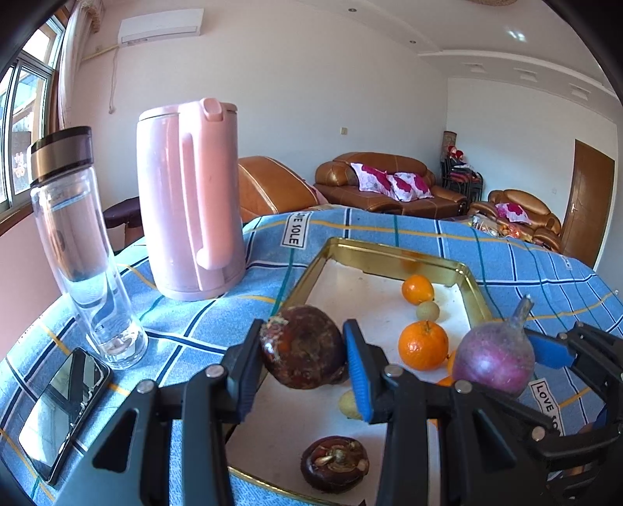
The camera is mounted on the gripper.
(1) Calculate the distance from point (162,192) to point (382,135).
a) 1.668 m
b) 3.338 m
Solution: b)
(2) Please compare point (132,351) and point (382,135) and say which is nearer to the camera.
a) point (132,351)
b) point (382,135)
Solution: a)
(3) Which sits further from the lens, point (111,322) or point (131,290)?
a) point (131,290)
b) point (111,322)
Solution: a)
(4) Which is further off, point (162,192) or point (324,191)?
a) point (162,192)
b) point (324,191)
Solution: b)
